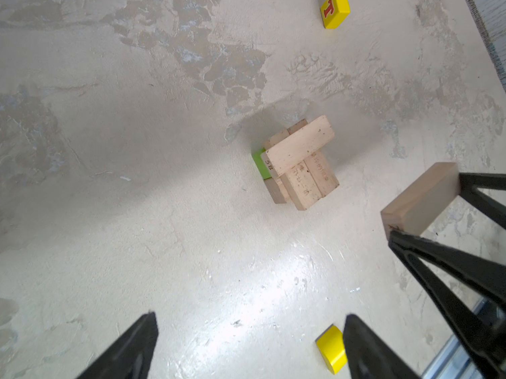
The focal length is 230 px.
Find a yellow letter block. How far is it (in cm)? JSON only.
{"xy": [335, 8], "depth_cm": 28.7}
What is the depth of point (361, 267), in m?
0.284
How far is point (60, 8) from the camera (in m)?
0.215
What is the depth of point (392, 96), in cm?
33.6
